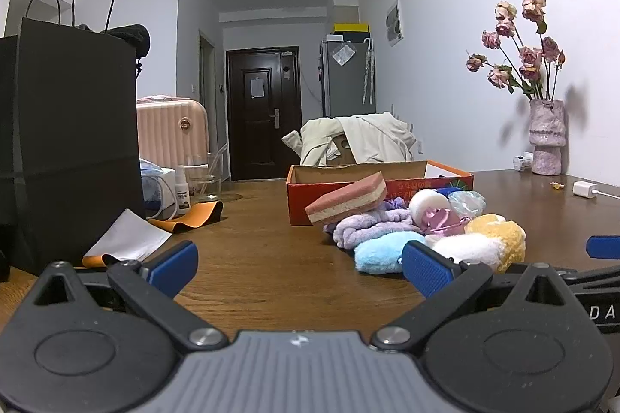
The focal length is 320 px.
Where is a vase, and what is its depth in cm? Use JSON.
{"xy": [548, 128], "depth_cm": 77.2}
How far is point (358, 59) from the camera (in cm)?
328.9
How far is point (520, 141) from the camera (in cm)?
105.9
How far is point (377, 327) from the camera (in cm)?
23.9
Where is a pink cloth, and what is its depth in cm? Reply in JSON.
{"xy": [370, 225], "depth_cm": 39.4}
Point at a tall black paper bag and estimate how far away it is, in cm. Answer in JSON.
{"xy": [74, 131], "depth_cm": 35.1}
